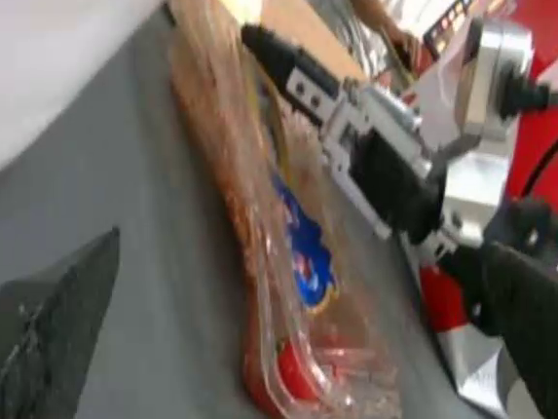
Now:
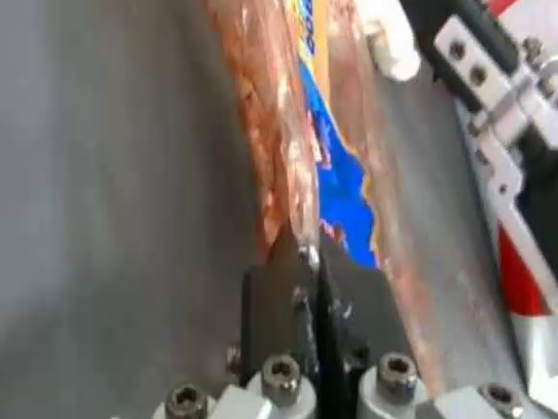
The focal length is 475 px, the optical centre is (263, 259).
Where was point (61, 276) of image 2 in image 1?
[142, 258]
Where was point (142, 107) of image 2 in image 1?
[169, 174]
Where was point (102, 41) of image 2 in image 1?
[143, 137]
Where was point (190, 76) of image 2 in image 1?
[192, 158]
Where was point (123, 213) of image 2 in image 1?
[167, 230]
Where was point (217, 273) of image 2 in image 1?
[223, 270]
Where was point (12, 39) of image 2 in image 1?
[100, 135]
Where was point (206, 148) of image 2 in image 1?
[207, 200]
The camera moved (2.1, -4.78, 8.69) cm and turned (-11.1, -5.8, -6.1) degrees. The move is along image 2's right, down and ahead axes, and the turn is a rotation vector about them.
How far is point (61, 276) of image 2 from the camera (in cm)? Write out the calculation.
In image 1: (142, 258)
Lens distortion: small
Without the rotation = (142, 258) rotated by (11.1, 5.8, 6.1) degrees = (196, 155)
Disparity in x = 196 - 61 = 135 px
Pixels from centre = 196 - 263 = -67 px
Depth = (focal length * move right - pixels from centre * move ahead) / disparity = (475 * 2.1 - (-67) * 8.69) / 135 = (997.5 - (-582.23)) / 135 = 1579.73 / 135 = 11.7 cm
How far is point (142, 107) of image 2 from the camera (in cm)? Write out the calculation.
In image 1: (169, 174)
Lens distortion: small, but non-square pixels can throw off triangulation
Depth ≈ 15.4 cm
